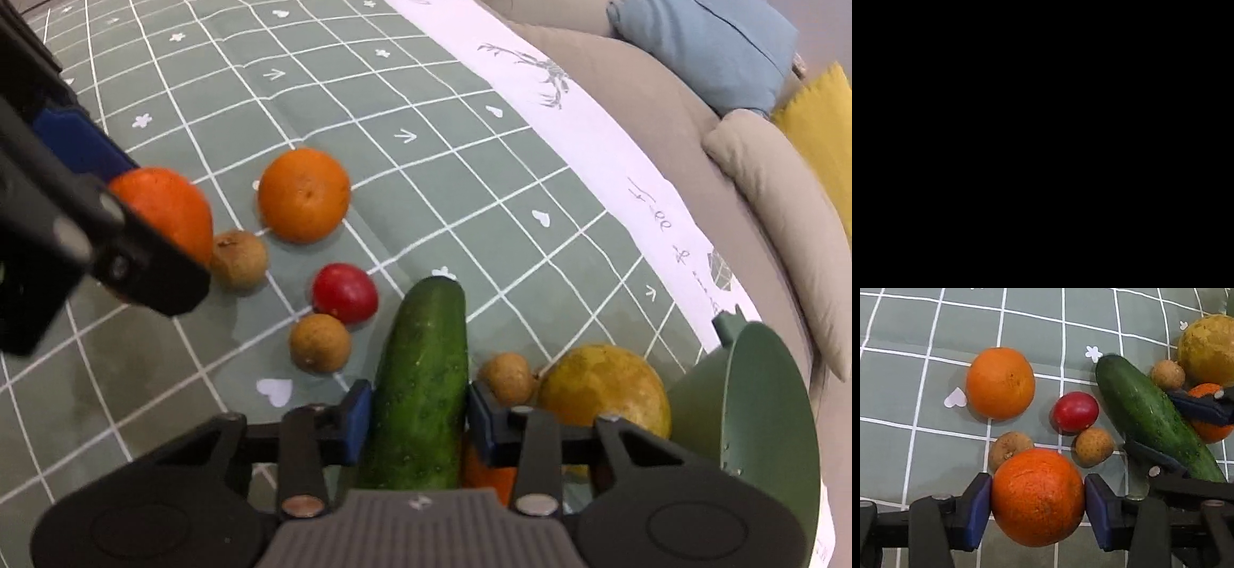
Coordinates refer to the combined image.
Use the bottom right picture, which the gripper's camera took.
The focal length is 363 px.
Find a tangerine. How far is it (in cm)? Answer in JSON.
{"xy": [1037, 497], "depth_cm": 13.2}
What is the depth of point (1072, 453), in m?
0.242
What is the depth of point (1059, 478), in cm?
13.7
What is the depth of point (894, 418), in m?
0.221
